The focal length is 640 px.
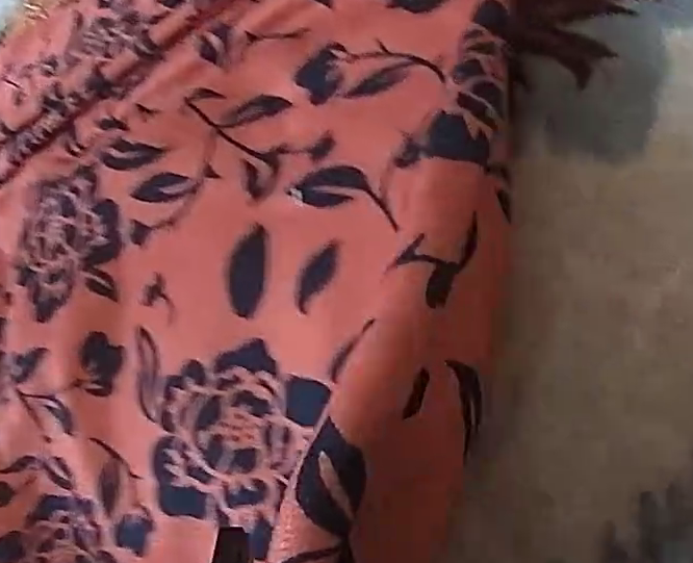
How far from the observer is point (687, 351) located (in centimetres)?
14.4

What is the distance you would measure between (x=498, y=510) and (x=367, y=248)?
8.6 cm

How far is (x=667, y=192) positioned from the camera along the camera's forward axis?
0.158 meters

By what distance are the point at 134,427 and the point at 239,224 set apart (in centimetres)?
8.5

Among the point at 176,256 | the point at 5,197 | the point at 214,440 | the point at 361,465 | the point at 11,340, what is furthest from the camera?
the point at 5,197

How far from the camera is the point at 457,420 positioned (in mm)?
134

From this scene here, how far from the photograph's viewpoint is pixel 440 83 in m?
0.205

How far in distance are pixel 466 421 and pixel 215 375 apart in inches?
4.03

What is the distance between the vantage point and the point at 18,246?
29.1 centimetres

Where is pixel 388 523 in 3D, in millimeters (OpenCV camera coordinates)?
(9, 47, 120)

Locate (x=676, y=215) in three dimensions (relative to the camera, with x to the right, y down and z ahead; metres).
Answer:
(0.088, -0.020, 0.154)

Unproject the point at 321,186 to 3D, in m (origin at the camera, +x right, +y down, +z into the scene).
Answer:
(-0.008, -0.032, 0.216)

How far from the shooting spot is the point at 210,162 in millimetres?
248

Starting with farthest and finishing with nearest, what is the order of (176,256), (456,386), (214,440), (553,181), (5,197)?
1. (5,197)
2. (176,256)
3. (214,440)
4. (553,181)
5. (456,386)

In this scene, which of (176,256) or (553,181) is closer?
(553,181)

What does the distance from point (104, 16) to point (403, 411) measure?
0.351 metres

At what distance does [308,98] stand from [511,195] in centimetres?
9.4

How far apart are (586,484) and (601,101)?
0.110 meters

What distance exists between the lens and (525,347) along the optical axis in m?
0.167

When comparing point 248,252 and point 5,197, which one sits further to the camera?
point 5,197

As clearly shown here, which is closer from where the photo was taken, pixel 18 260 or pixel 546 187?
pixel 546 187

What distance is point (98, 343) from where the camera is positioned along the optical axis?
24.7cm

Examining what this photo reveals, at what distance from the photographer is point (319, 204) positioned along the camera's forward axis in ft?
0.699
